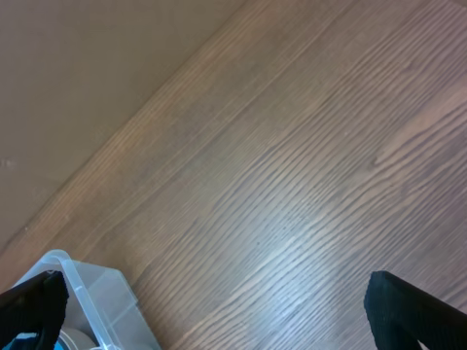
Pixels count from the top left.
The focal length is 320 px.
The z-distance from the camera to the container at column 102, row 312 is 0.39 m.
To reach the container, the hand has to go left.
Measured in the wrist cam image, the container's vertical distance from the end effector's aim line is 0.25 m down.
